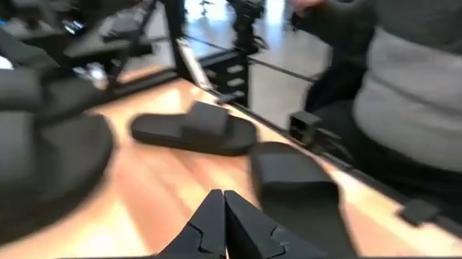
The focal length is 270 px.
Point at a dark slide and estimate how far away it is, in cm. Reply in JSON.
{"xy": [204, 131], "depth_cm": 45.8}
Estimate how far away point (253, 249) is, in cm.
6.6
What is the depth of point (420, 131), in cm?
57.6
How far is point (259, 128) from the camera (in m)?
0.517
